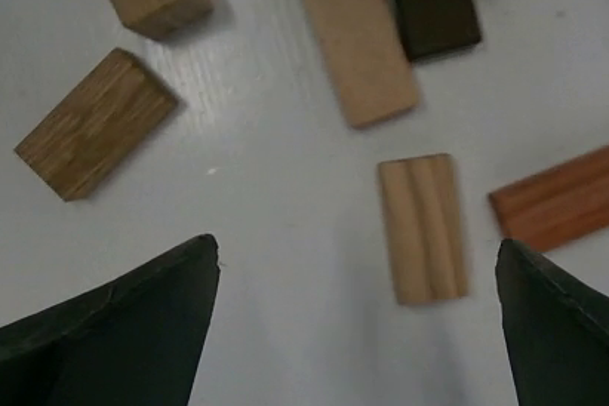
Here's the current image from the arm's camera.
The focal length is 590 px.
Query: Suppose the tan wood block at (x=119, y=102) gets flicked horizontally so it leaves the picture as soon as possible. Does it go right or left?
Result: Left.
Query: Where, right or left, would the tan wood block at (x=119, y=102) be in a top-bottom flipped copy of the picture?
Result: Left.
